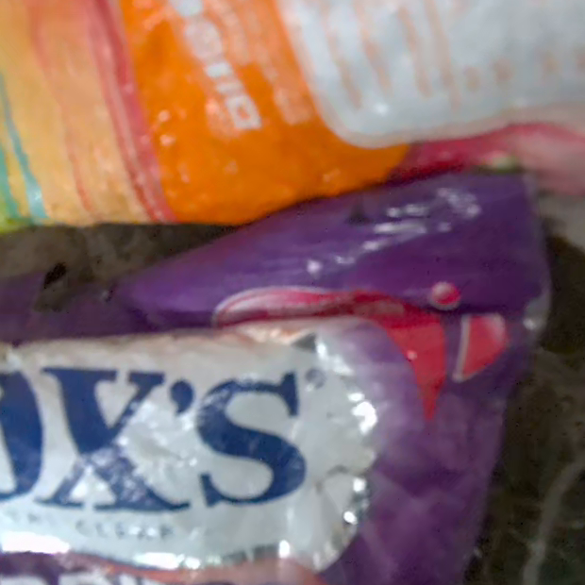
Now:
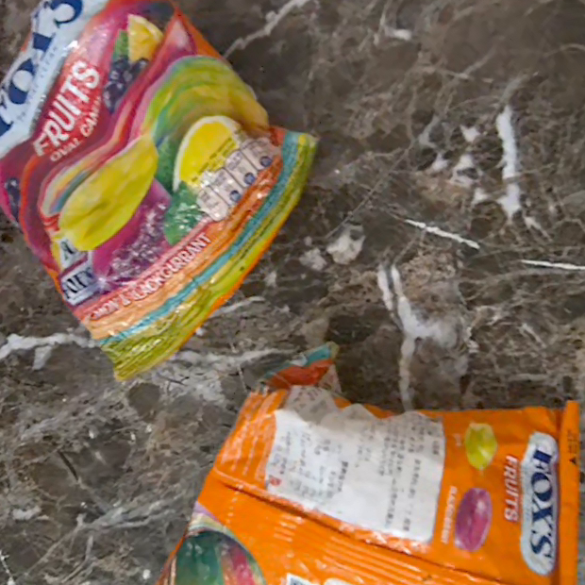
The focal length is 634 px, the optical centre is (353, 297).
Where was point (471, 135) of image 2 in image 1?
out of view
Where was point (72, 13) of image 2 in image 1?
out of view
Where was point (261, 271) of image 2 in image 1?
out of view
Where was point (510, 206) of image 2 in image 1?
out of view
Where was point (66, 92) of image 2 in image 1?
out of view
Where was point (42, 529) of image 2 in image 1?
out of view
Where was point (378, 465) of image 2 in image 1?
out of view
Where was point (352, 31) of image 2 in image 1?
out of view
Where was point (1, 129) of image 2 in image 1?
out of view
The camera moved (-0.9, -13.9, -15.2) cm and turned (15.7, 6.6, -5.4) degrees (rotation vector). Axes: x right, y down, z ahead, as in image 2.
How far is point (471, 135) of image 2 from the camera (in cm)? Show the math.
Same point in image 1: out of view, so can't triangulate
Depth: about 24.6 cm
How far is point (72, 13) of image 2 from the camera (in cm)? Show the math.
Same point in image 1: out of view, so can't triangulate
Depth: about 24.9 cm
